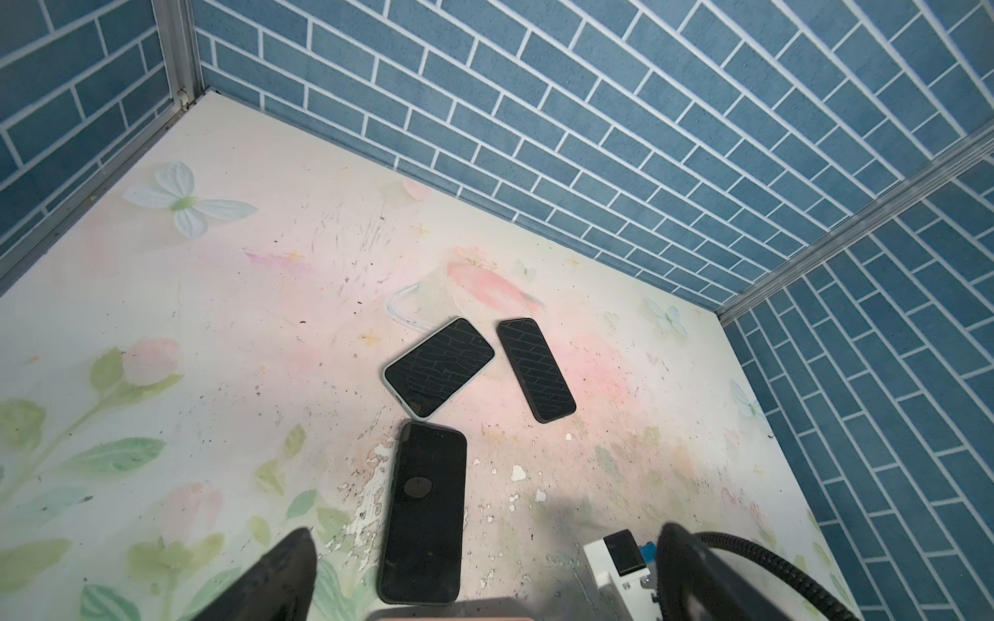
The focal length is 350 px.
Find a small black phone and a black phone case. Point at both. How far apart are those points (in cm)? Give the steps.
Small black phone: pixel (426, 376), depth ~ 40.7 cm
Black phone case: pixel (505, 324), depth ~ 50.9 cm
Offset across the image ~ 11.5 cm
Depth offset = 50.9 - 40.7 = 10.2 cm
Straight-line distance = sqrt(offset across the image**2 + depth offset**2) = sqrt(11.5**2 + 10.2**2) = 15.4 cm
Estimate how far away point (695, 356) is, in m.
0.738
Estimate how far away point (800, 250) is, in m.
0.793
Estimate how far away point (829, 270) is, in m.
0.758
